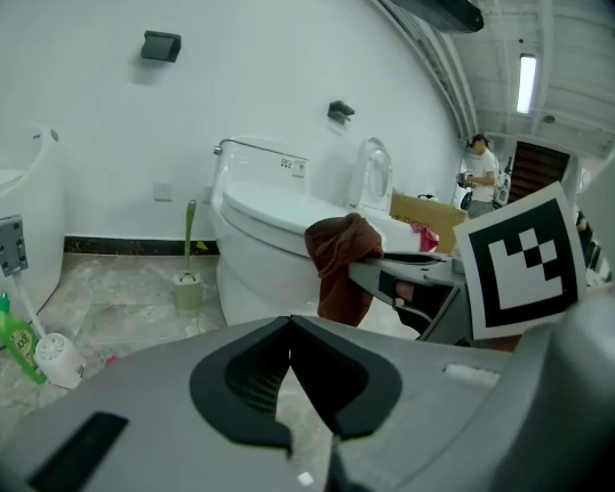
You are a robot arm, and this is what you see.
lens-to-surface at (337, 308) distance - 202mm
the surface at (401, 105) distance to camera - 1362mm
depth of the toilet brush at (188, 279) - 528mm
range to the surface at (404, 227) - 838mm
